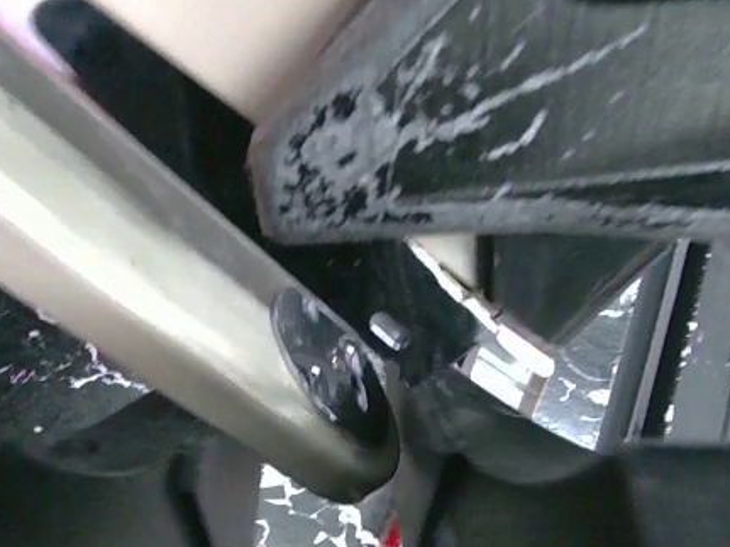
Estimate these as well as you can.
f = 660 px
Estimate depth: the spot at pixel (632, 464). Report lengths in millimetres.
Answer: 37 millimeters
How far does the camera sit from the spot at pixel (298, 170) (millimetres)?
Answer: 62 millimeters
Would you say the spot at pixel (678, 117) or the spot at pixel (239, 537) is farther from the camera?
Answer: The spot at pixel (239, 537)
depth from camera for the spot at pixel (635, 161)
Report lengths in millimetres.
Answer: 64 millimeters
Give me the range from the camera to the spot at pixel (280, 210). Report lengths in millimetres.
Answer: 65 millimeters
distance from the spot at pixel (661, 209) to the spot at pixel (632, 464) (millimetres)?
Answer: 36 millimeters
